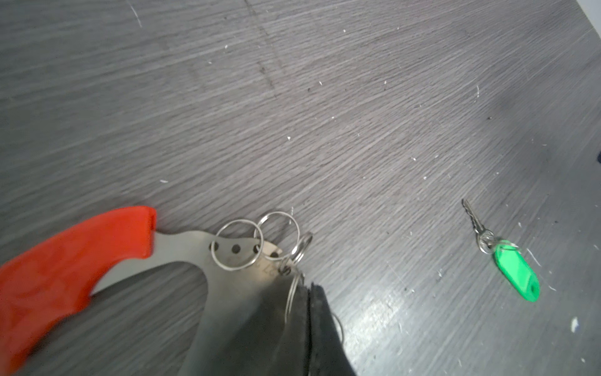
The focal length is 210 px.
Say how much deeper the point at column 487, row 65 sits than the point at column 386, row 117. No need to be exact. Use a full sentence. Behind the point at column 386, row 117, at a greater camera distance, sits the point at column 487, row 65, by 55 mm.
How far is the point at column 71, row 159 from me, looking through this camera? No need to be exact. Use a full sentence. The distance from the camera to the point at column 71, row 159 is 91 mm.
depth from camera for the point at column 336, row 240
No need to be exact. Use a full sentence. The distance between the lens and the point at column 336, row 240 is 120 mm.
Please identify which of the point at column 156, row 73 and the point at column 552, row 113 is nearest the camera. Use a full sentence. Comparing the point at column 156, row 73 with the point at column 552, row 113, the nearer to the camera is the point at column 156, row 73.
Find the depth of the point at column 64, row 22. No need to be exact. Use a full sentence. The distance between the lens and the point at column 64, row 22 is 101 mm.
What's the spatial distance between the point at column 336, row 240 and the point at column 64, row 22? No need to be exact. Use a full sentence. Between the point at column 336, row 240 and the point at column 64, row 22, the distance is 170 mm.
So how far is the point at column 552, row 113 from the point at column 386, row 117? No need to be exact. Use a full sentence. The point at column 552, row 113 and the point at column 386, row 117 are 220 mm apart.
